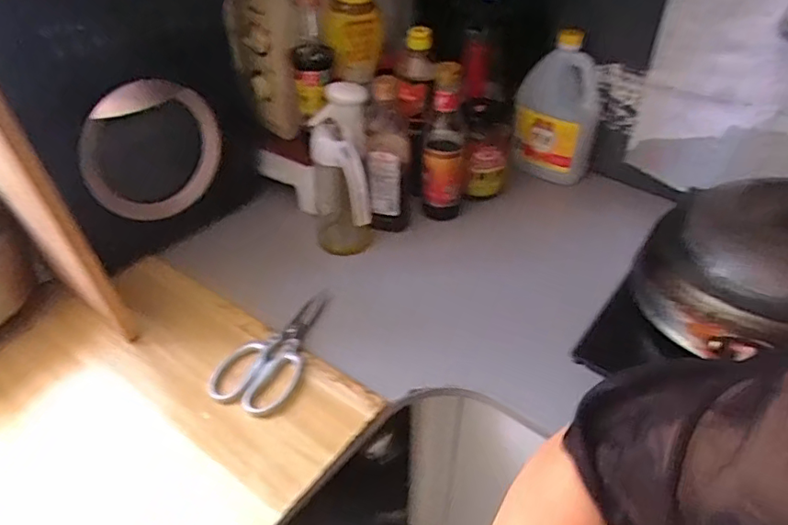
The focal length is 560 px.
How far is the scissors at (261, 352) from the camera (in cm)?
72.8
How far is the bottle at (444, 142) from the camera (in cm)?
87.8
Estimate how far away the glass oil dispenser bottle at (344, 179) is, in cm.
84.3
